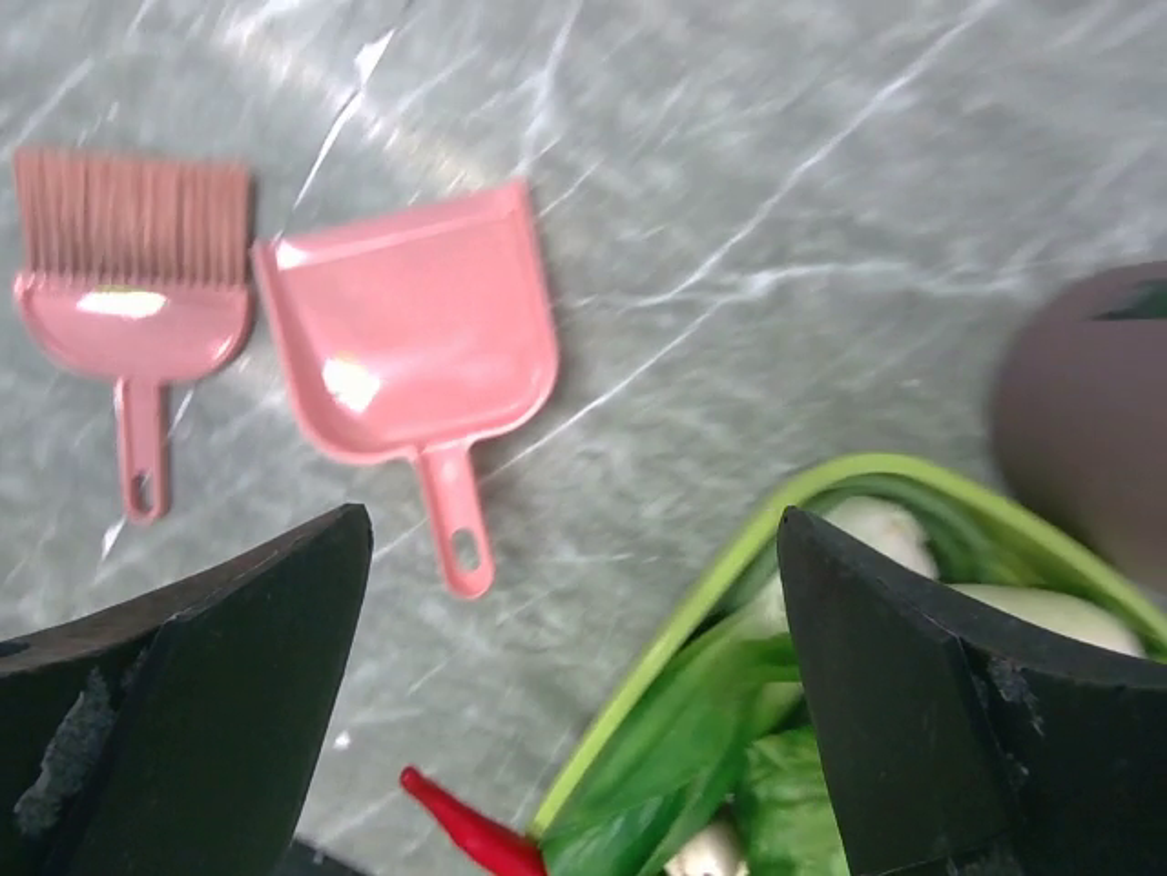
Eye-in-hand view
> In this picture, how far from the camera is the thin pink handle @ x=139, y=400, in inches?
15
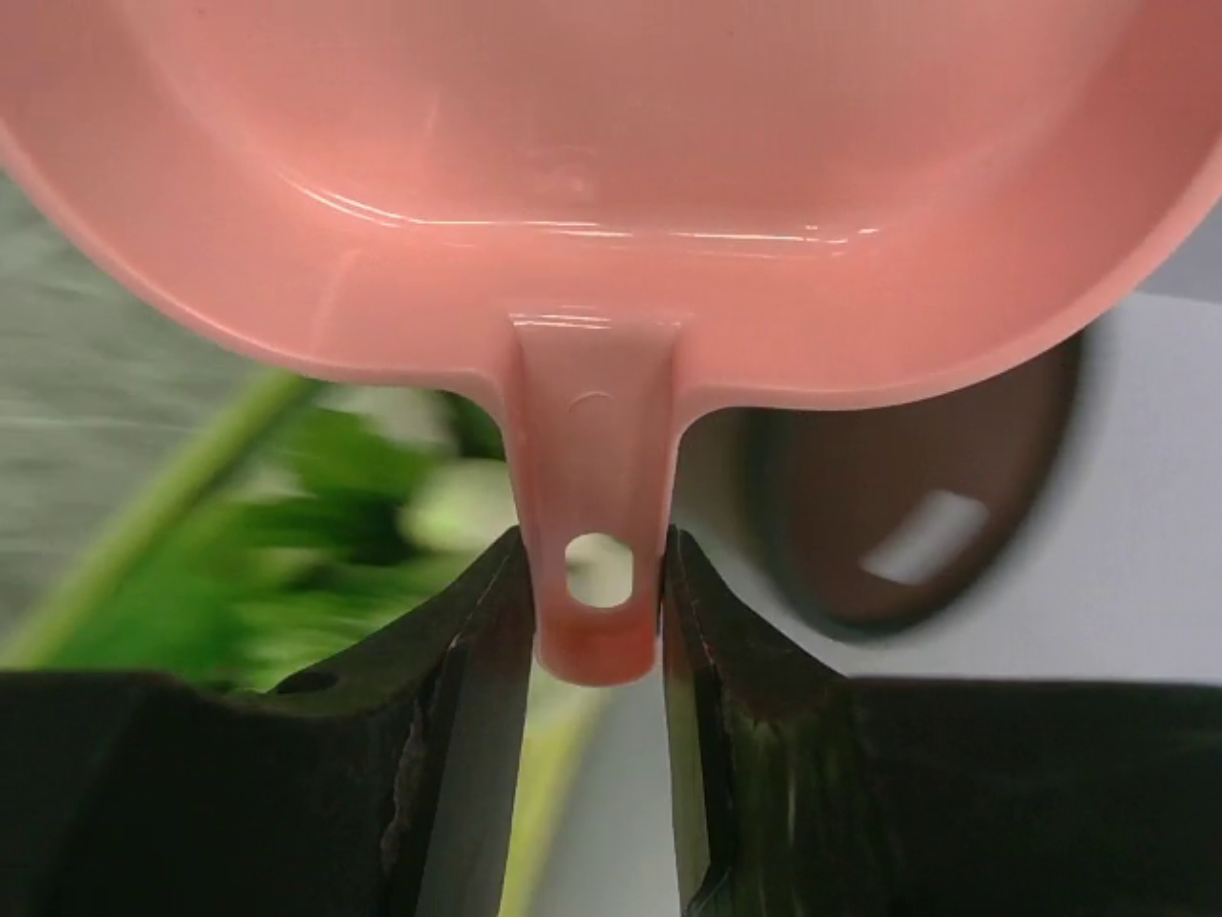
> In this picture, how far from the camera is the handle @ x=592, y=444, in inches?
5
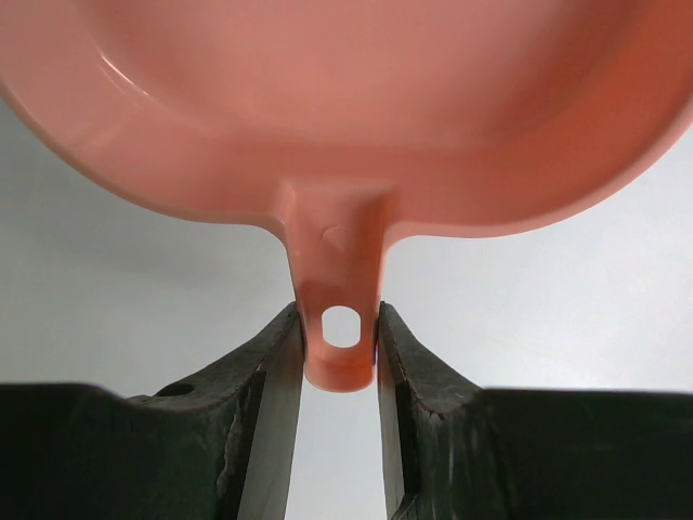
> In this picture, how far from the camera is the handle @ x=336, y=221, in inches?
5
